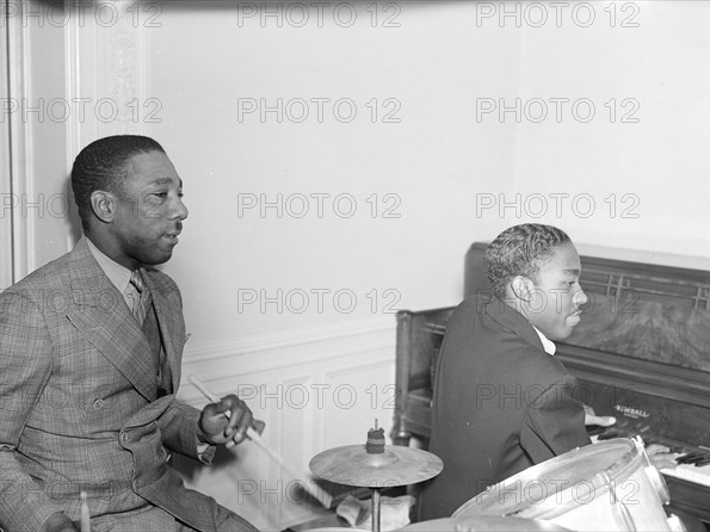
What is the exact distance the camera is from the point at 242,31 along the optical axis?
13.4ft

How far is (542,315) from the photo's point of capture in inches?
125

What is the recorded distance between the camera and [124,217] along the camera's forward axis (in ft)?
9.72

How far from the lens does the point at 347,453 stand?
3168mm

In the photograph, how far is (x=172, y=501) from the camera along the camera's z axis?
3.04 metres

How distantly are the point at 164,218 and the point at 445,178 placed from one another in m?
2.14

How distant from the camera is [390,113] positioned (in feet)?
15.2

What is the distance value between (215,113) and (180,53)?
27 cm

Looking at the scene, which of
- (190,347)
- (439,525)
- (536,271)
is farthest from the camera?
(190,347)

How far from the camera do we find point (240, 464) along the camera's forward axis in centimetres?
426

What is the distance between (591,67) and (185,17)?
6.41 feet

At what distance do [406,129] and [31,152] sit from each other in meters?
1.76

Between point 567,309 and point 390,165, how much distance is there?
1.66 m

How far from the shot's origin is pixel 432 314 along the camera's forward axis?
473 centimetres

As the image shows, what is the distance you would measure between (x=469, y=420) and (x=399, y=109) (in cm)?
196

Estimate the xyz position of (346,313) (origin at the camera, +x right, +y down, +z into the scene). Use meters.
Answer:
(-0.04, 0.21, 4.60)

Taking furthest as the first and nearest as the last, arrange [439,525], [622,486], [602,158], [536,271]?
[602,158] → [536,271] → [622,486] → [439,525]

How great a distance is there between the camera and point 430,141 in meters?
4.79

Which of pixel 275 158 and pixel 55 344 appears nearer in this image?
pixel 55 344

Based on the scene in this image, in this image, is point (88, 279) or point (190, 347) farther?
point (190, 347)

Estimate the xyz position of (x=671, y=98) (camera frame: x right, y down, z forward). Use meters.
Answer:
(1.39, -0.74, 4.52)

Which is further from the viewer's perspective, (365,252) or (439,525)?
(365,252)

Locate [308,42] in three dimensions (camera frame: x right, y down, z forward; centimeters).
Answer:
(-19, -94, 430)
